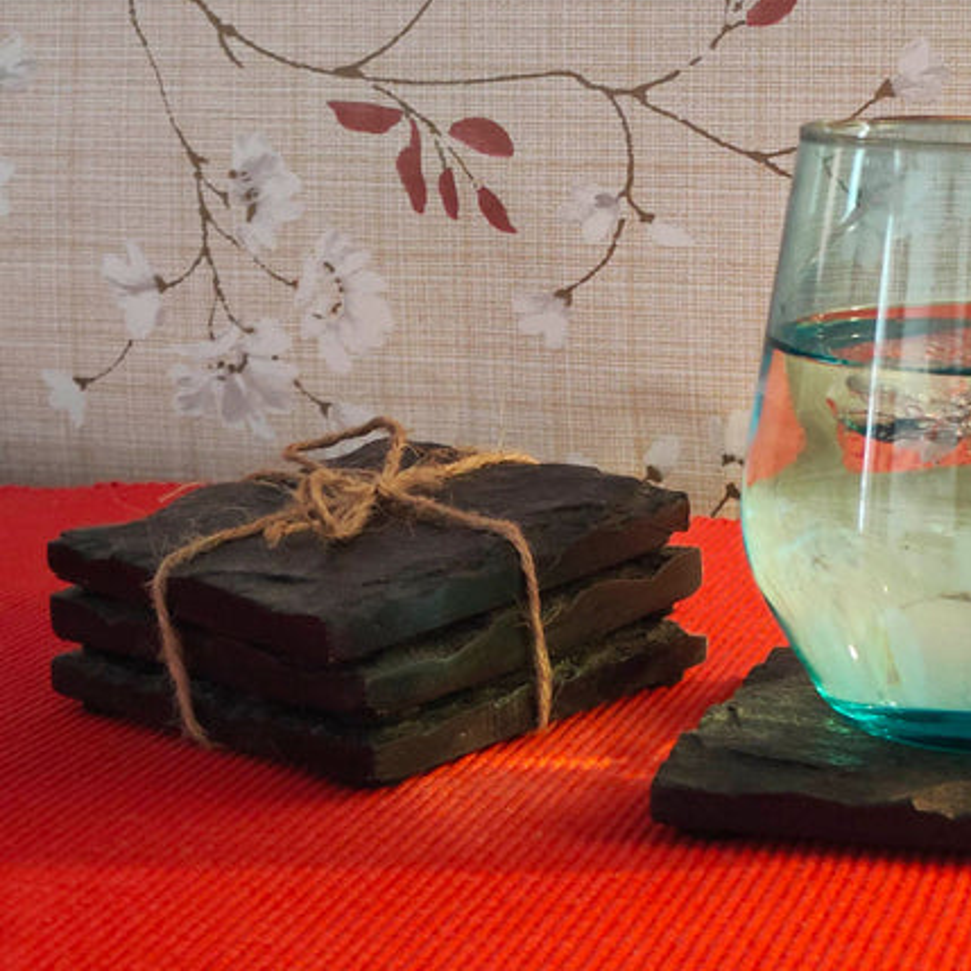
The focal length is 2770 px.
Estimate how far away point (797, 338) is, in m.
0.511
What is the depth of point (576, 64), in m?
0.752
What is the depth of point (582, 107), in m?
0.753
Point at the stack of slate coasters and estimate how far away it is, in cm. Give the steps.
Pixel: (383, 616)
Endpoints: (57, 634), (695, 589)
Span in the image = √((695 − 57)² + (634 − 589)²) = 640 px
Physical span ≈ 12.6 cm
Distance from the camera = focal length × physical span / span in the image = 2770 × 12.6 / 640 = 54.5 cm
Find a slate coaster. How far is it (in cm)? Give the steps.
Pixel: (408, 659)
Endpoints: (59, 637), (698, 587)
Span in the image = √((698 − 59)² + (637 − 587)²) = 641 px
Physical span ≈ 12.6 cm
Distance from the camera = focal length × physical span / span in the image = 2770 × 12.6 / 641 = 54.4 cm
